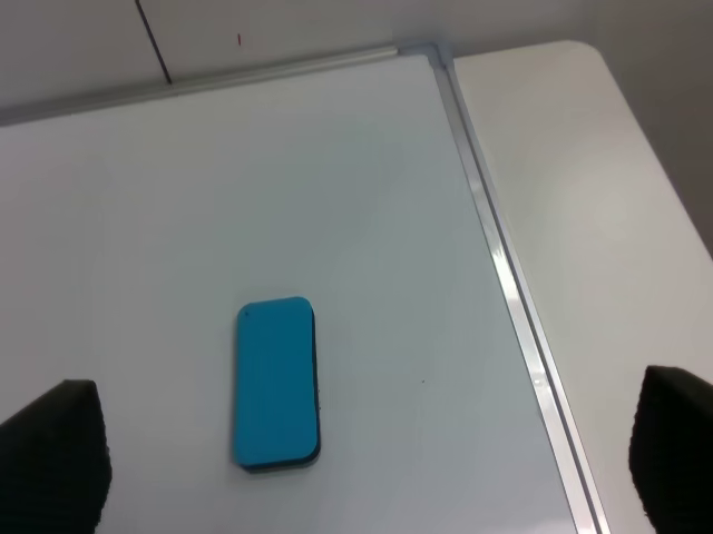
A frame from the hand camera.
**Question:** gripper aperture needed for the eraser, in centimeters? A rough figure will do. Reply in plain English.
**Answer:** Probably around 5 centimetres.

